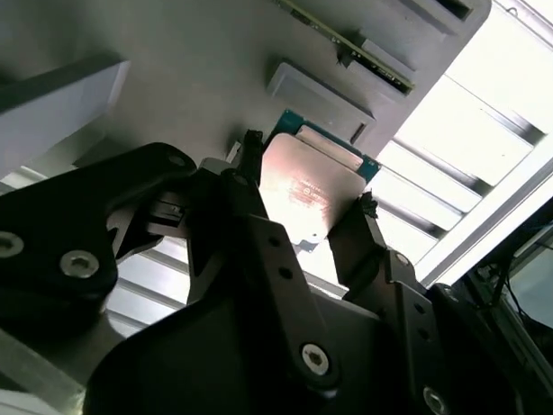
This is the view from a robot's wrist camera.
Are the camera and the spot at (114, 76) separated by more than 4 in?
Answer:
Yes.
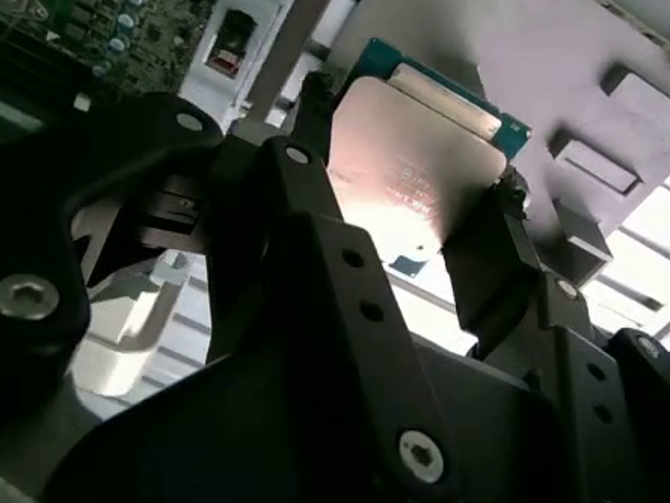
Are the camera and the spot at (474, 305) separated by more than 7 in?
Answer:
No.
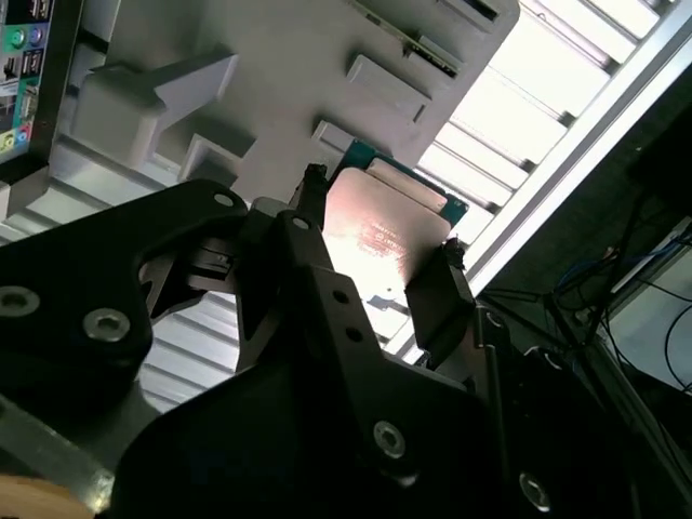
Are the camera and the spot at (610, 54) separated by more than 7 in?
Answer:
Yes.
